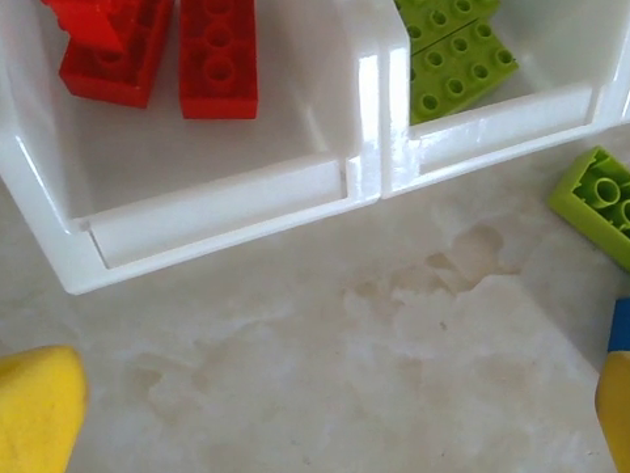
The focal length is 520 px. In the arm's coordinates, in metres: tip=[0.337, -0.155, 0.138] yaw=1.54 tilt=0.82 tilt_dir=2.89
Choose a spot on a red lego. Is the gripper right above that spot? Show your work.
Red lego: at (219, 75)
Spot straight below the gripper: (269, 371)
Gap right in the image ~ -0.031 m
Gap up in the image ~ 0.119 m
Image right, in the arm's axes = (cos(yaw), sin(yaw)) = (cos(1.54), sin(1.54)) = (0.031, 1.000)
Image up, in the arm's axes = (-sin(yaw), cos(yaw)) = (-1.000, 0.031)
Move = gap right * image right + gap up * image up = -0.031 * (0.031, 1.000) + 0.119 * (-1.000, 0.031) = (-0.120, -0.027) m
Target = tip + move = (0.337, -0.155) + (-0.120, -0.027) = (0.217, -0.182) m
Length of the move = sqrt((-0.120)**2 + (-0.027)**2) = 0.123 m
Lined up (within 0.02 m)? 0.123 >= 0.02, so no
